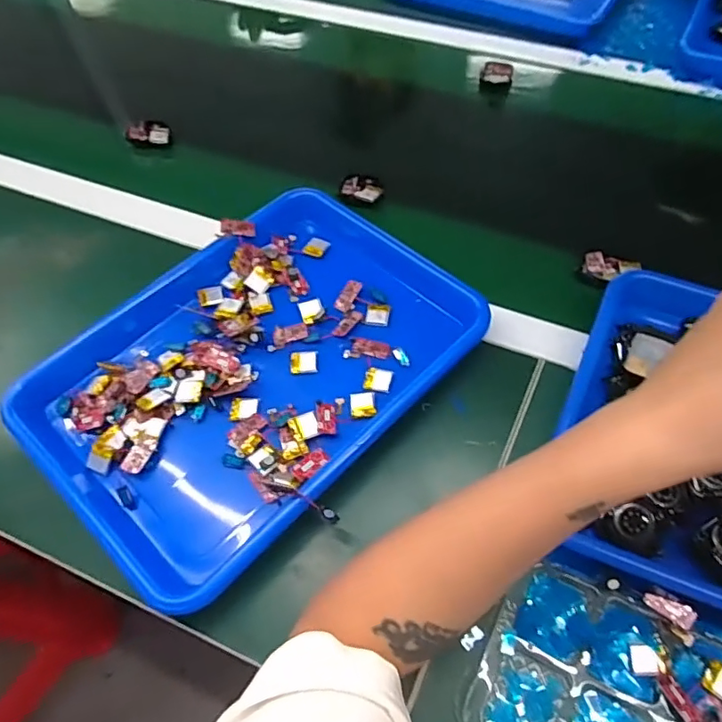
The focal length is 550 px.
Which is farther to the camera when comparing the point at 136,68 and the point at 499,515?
the point at 136,68

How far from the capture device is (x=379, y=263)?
495mm

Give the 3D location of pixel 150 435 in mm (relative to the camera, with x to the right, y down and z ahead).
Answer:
(-153, 59, 423)

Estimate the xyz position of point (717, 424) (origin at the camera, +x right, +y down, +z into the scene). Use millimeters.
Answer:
(139, 25, 197)

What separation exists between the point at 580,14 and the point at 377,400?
0.61 m

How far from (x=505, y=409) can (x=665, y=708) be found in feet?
0.71

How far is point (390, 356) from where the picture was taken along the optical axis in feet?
1.46

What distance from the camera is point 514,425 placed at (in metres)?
0.41

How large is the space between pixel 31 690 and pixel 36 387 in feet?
2.57

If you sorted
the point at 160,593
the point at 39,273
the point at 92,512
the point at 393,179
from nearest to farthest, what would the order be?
the point at 160,593 → the point at 92,512 → the point at 39,273 → the point at 393,179

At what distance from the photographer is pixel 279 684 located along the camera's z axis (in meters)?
0.24

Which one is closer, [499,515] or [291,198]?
[499,515]

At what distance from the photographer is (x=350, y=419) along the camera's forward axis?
417 millimetres

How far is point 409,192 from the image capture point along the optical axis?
1338 mm

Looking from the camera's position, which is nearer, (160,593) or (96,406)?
(160,593)

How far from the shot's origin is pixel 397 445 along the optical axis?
418 millimetres

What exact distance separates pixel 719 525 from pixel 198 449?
362mm

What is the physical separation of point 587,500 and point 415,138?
117.0 cm

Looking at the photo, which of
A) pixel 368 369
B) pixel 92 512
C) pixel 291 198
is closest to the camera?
pixel 92 512

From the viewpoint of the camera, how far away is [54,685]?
3.100 feet

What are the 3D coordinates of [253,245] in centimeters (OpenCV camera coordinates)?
(-9.2, -10.1, 51.7)

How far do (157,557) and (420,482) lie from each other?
0.618ft

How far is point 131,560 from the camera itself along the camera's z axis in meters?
0.36
